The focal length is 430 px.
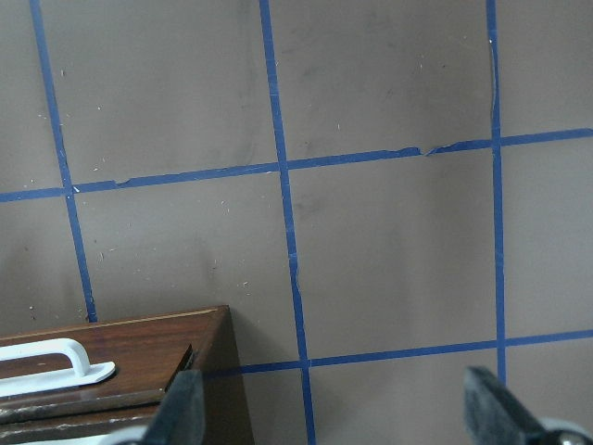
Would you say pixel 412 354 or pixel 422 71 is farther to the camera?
pixel 412 354

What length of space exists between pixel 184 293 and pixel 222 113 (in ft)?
0.693

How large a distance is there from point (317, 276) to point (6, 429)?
315 millimetres

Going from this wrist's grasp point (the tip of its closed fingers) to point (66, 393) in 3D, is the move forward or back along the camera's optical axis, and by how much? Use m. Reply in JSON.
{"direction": "forward", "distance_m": 0.171}

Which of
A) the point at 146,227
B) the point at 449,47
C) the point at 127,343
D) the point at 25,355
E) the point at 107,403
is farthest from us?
the point at 146,227

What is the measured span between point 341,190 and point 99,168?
27.1 centimetres

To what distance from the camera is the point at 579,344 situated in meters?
0.516

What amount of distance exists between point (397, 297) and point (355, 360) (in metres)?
0.093

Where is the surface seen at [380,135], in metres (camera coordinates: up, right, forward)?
(0.097, 0.091, 0.473)

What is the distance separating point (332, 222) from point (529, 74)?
0.265 m

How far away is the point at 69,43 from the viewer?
45.7cm

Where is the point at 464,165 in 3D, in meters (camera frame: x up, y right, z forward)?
(0.065, 0.186, 0.479)

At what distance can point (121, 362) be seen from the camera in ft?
1.237

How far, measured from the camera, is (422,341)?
20.28 inches

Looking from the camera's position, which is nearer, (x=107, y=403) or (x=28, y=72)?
(x=107, y=403)

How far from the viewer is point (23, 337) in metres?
0.494

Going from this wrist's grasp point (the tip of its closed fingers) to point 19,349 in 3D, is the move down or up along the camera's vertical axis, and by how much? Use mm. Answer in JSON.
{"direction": "down", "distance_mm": 42}

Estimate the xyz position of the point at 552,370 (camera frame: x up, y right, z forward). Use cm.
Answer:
(-17.8, 31.0, 52.2)

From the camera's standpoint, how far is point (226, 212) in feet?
1.602

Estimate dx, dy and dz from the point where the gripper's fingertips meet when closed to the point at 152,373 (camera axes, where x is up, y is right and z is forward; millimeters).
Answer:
(-64, -131, 190)

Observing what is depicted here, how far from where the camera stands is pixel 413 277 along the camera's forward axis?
501 mm

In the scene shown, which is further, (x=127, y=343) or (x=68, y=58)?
(x=68, y=58)

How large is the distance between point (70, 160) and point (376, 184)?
342mm

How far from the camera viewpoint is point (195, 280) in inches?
19.76

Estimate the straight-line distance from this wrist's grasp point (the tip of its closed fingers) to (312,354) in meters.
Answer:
0.371

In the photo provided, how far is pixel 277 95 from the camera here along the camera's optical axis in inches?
18.35

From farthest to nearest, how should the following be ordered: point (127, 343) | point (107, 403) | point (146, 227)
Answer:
point (146, 227) > point (127, 343) > point (107, 403)
